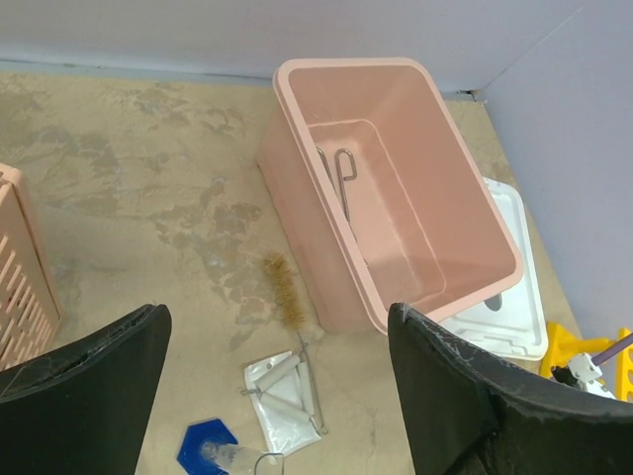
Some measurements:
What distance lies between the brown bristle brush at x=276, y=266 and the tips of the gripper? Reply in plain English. That's about 35.3 centimetres.
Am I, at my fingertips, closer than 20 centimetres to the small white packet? No
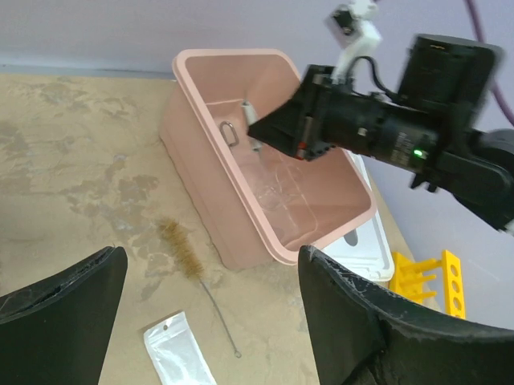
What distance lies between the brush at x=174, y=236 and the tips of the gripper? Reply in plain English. That's about 33.2 centimetres.
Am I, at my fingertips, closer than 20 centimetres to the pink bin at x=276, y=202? No
